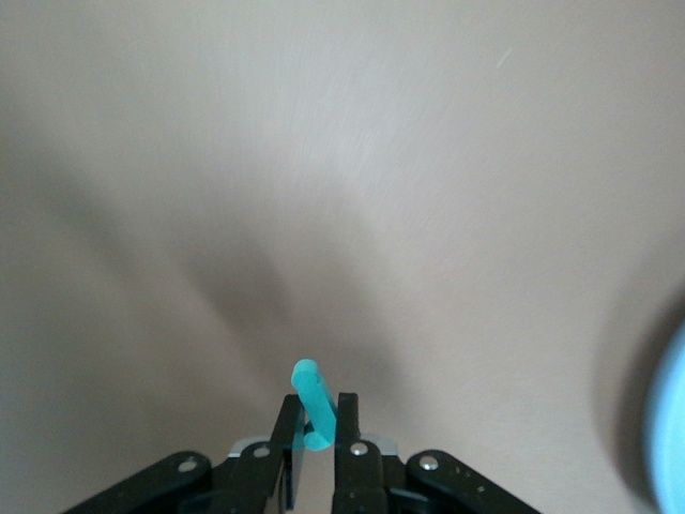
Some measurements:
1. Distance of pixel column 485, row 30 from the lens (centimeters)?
18.3
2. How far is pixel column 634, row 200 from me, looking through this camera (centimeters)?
20.0
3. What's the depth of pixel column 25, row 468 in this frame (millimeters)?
201
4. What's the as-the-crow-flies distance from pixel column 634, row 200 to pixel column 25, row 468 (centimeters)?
32.3
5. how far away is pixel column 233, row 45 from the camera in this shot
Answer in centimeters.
17.7
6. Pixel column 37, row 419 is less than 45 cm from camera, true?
Yes.
